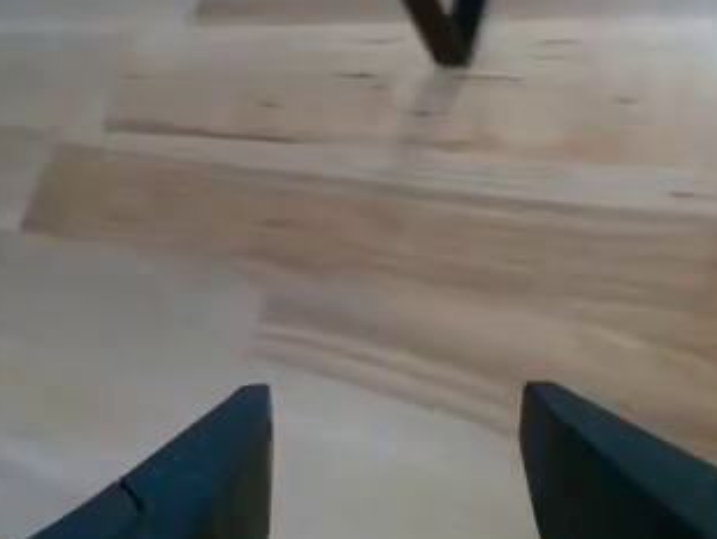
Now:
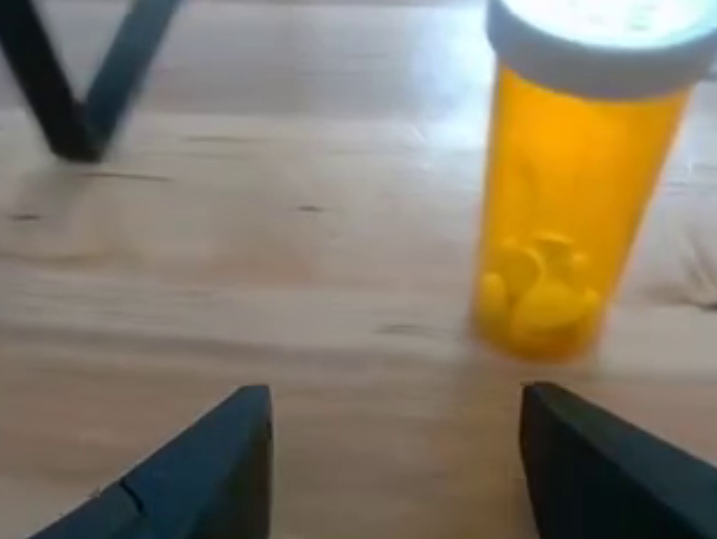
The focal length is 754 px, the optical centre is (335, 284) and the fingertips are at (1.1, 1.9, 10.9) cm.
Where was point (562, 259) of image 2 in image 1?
out of view
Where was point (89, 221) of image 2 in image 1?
[465, 115]
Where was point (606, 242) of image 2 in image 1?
out of view
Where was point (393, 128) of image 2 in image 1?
[695, 24]
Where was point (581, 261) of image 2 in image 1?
out of view
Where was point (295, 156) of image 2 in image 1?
[616, 55]
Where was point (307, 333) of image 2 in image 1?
[621, 198]
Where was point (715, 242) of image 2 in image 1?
out of view
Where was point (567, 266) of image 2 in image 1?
out of view
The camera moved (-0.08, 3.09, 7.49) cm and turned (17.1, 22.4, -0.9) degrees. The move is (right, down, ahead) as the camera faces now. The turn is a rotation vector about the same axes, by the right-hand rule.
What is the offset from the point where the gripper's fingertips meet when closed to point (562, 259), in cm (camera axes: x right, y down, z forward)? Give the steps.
Same point in image 1: out of view, so can't triangulate
Depth by eye ≈ 10.4 cm
Right of the camera = (x − centre x) × depth / focal length = (562 − 335) × 10.4 / 754 = 3.1 cm
Down from the camera = (y − centre y) × depth / focal length = (259 − 284) × 10.4 / 754 = -0.3 cm
From the fingertips = (right, down, depth) − fingertips = (3.1, -0.3, 10.4) − (1.1, 1.9, 10.9) = (2.0, -2.2, -0.5) cm
Would the fingertips close on that exact spot? no
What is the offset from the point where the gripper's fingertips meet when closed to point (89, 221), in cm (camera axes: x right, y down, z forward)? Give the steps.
Same point in image 1: (465, 115)
Lens distortion: small
With the camera's turn undone = (465, 115) rotated by (-17.1, -22.4, 0.9) degrees = (165, 345)
Parallax in y = 345 − 221 = 124 px
Pixels from centre = 345 − 284 = 61 px
Depth = (focal length × move down − pixels from centre × move ahead) / parallax = (754 × 3.09 − 61 × 7.49) / 124 = (2329.86 − 456.89) / 124 = 1872.97 / 124 = 15.1 cm
Right of the camera = (x − centre x) × depth / focal length = (89 − 335) × 15.1 / 754 = -4.9 cm
Down from the camera = (y − centre y) × depth / focal length = (221 − 284) × 15.1 / 754 = -1.3 cm
From the fingertips = (right, down, depth) − fingertips = (-4.9, -1.3, 15.1) − (1.1, 1.9, 10.9) = (-6.0, -3.2, 4.2) cm
Would the fingertips close on that exact spot? no
